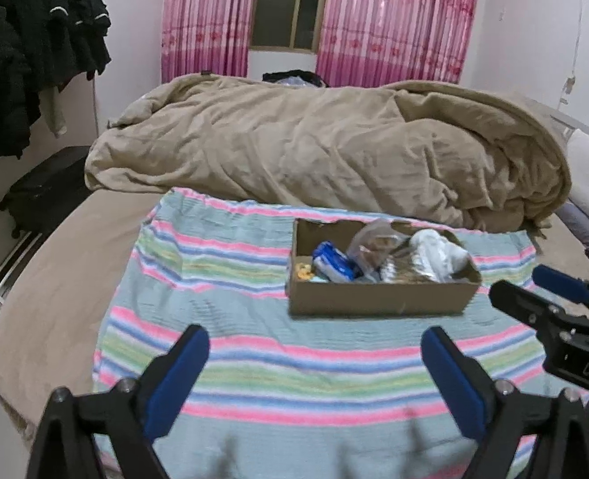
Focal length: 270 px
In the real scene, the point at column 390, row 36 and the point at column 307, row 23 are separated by 0.87m, point to point.
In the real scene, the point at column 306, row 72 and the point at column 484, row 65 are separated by 2.56m, point to point.
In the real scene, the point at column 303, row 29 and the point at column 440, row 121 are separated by 2.59m, point to point.
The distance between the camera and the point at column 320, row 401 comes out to 0.24m.
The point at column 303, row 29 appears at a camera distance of 2.24m.
